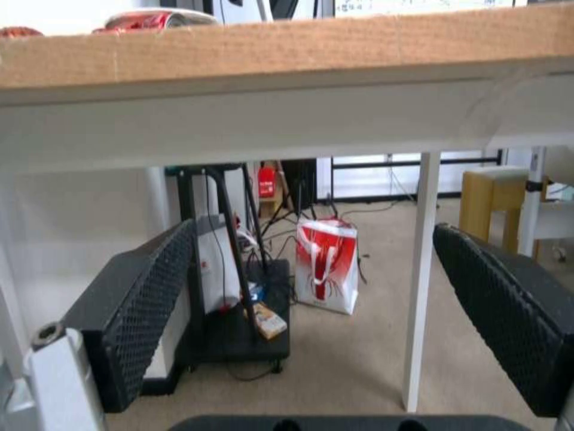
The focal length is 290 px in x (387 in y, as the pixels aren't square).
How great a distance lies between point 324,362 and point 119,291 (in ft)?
3.70

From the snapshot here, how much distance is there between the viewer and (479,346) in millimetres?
1126

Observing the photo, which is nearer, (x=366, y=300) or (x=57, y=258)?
(x=57, y=258)

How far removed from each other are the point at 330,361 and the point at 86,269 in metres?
0.88

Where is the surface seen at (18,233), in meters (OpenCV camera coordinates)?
(-0.834, 0.038, 0.891)

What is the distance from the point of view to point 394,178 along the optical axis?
2956 mm

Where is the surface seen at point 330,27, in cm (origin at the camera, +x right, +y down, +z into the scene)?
(2.2, -7.5, 15.3)

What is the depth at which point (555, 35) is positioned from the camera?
0.15 meters

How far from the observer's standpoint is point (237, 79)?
0.553ft

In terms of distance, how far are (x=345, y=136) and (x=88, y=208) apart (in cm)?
91.2

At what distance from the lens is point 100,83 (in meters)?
0.16

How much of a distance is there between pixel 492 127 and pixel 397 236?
2.04 metres

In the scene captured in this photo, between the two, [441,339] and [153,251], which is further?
[441,339]

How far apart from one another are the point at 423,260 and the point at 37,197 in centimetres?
113.2

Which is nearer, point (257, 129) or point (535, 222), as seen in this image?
point (257, 129)

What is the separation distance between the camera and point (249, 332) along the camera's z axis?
3.764ft

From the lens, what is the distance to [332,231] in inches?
53.09

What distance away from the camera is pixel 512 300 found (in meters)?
0.08

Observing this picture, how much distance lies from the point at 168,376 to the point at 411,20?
109.5 centimetres

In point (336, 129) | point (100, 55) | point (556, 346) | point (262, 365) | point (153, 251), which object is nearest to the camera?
point (556, 346)

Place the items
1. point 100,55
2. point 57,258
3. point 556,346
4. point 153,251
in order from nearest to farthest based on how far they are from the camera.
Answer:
point 556,346 < point 153,251 < point 100,55 < point 57,258

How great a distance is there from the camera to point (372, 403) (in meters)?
0.94

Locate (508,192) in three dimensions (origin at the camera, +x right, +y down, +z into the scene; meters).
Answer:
(1.222, -0.100, 1.607)
